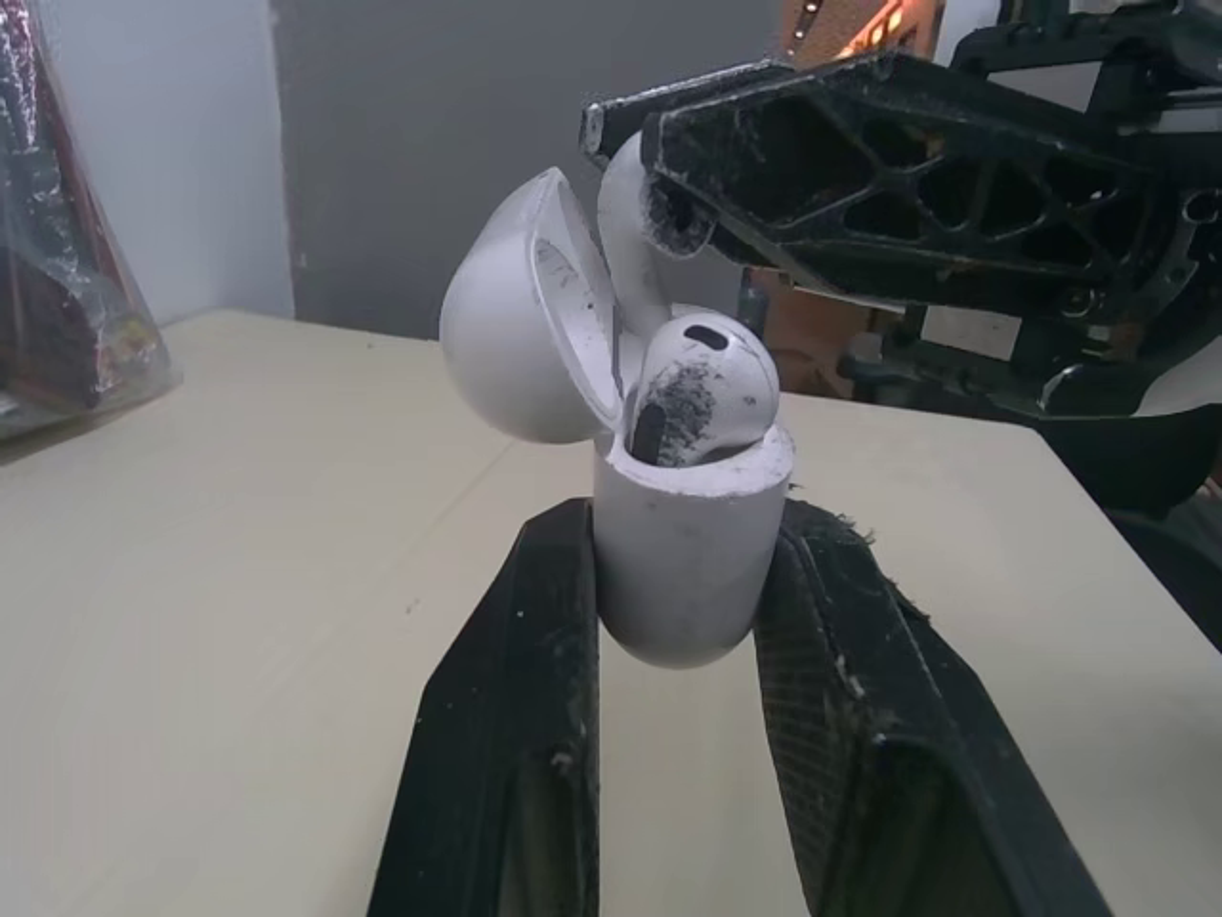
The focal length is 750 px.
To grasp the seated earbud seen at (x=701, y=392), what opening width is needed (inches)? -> 0.5 inches
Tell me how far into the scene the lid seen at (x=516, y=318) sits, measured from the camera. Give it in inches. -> Close to 2.7 inches.
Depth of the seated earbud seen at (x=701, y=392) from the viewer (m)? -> Roughly 0.070 metres from the viewpoint.
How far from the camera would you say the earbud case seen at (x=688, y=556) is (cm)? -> The earbud case seen at (x=688, y=556) sits about 7.3 centimetres away.
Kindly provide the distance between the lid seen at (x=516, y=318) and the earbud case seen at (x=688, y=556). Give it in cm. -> Best guess: 2.8 centimetres.
